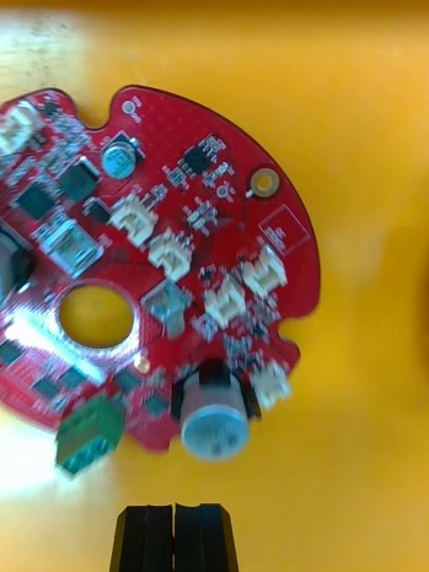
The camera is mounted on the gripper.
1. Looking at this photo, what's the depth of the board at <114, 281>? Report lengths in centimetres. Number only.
11
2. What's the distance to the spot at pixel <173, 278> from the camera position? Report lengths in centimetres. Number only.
10
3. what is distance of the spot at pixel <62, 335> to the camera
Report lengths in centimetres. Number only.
11
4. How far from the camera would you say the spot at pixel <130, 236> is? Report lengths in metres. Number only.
0.10
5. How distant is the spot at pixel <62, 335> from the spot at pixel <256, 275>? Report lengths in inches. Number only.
2
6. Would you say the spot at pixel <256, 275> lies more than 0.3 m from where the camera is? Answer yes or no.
No.
